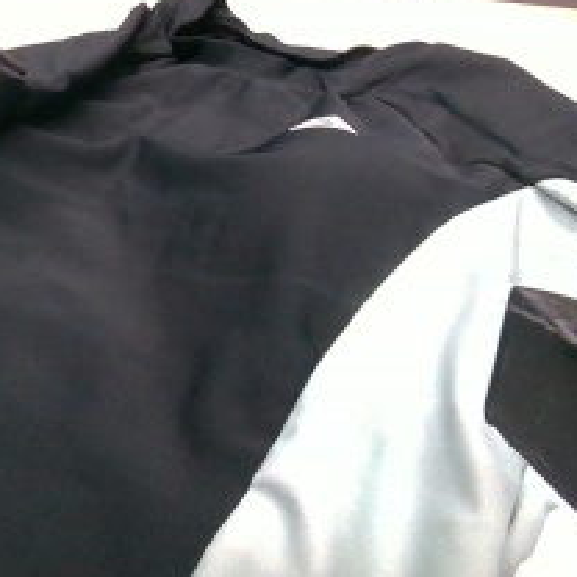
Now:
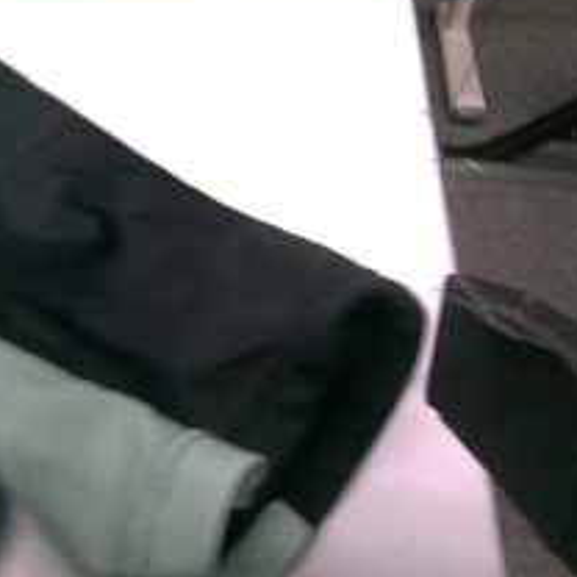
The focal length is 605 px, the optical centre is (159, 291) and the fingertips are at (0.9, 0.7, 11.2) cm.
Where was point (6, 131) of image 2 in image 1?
[526, 114]
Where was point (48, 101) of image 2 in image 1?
[564, 99]
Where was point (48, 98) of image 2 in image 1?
[563, 97]
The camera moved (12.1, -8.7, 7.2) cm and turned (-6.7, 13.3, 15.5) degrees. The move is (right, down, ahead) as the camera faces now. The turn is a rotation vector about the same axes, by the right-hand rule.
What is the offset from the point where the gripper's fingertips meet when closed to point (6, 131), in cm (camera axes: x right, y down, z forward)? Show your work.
Match in image 1: (526, 114)
Lens distortion: small
With the camera's turn undone = (526, 114) rotated by (6.7, -13.3, -15.5) degrees = (304, -15)
Disparity in x = 304 - 6 = 298 px
Pixels from centre = 304 - 159 = 145 px
Depth = (focal length · move right - pixels from centre · move ahead) / disparity = (605 · 12.1 - 145 · 7.2) / 298 = (7320.5 - 1044) / 298 = 6276.5 / 298 = 21.1 cm
Right of the camera = (x - centre x) · depth / focal length = (6 - 159) · 21.1 / 605 = -5.3 cm
Down from the camera = (y - centre y) · depth / focal length = (131 - 291) · 21.1 / 605 = -5.6 cm
From the fingertips = (right, down, depth) - fingertips = (-5.3, -5.6, 21.1) - (0.9, 0.7, 11.2) = (-6.2, -6.3, 9.9) cm
Between the fingers? no
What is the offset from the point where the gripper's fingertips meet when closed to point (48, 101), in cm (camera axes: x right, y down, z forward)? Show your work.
Match in image 1: (564, 99)
Lens distortion: small
With the camera's turn undone = (564, 99) rotated by (6.7, -13.3, -15.5) degrees = (333, -35)
Disparity in x = 333 - 48 = 285 px
Pixels from centre = 333 - 159 = 174 px
Depth = (focal length · move right - pixels from centre · move ahead) / disparity = (605 · 12.1 - 174 · 7.2) / 285 = (7320.5 - 1252.8) / 285 = 6067.7 / 285 = 21.3 cm
Right of the camera = (x - centre x) · depth / focal length = (48 - 159) · 21.3 / 605 = -3.9 cm
Down from the camera = (y - centre y) · depth / focal length = (101 - 291) · 21.3 / 605 = -6.7 cm
From the fingertips = (right, down, depth) - fingertips = (-3.9, -6.7, 21.3) - (0.9, 0.7, 11.2) = (-4.8, -7.4, 10.1) cm
Between the fingers? no
